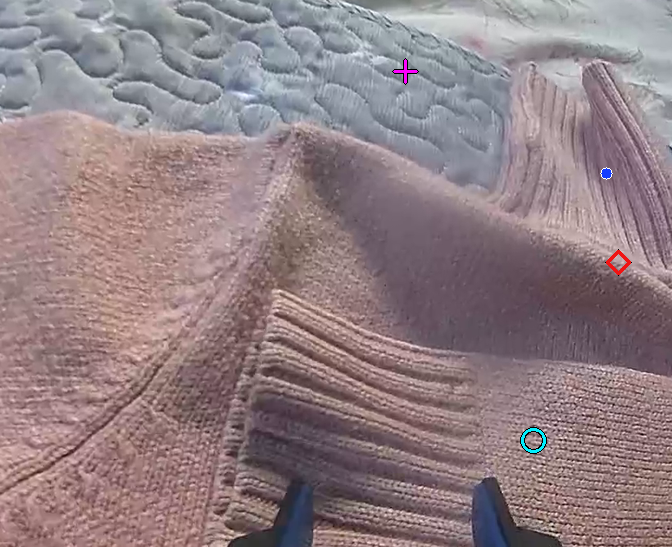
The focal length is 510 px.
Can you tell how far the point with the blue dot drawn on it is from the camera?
Maybe 23.6 centimeters.
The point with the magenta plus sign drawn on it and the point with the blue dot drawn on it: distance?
They're about 11.8 centimeters apart.
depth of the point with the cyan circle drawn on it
About 14.6 centimeters from the camera.
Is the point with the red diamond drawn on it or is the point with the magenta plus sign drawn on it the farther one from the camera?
My answer is the point with the magenta plus sign drawn on it.
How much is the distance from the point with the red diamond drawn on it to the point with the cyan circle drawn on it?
Roughly 7.8 centimeters.
